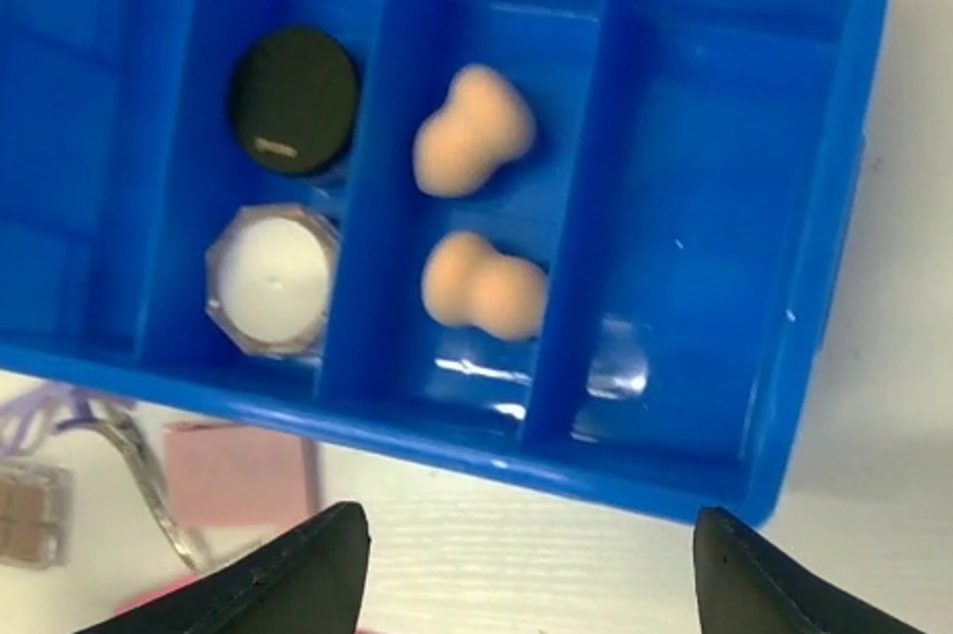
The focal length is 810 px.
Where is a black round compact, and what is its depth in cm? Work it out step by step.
Pixel: (293, 103)
Edge pixels: (294, 25), (294, 176)
Span in pixels = 176 − 25 = 151 px
Physical span ≈ 6.3 cm
Distance from the camera = focal length × physical span / span in pixels = 810 × 6.3 / 151 = 33.8 cm
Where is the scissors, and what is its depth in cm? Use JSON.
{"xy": [152, 489], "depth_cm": 39.4}
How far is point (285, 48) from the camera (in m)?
0.34
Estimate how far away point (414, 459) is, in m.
0.28
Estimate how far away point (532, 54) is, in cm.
34.3
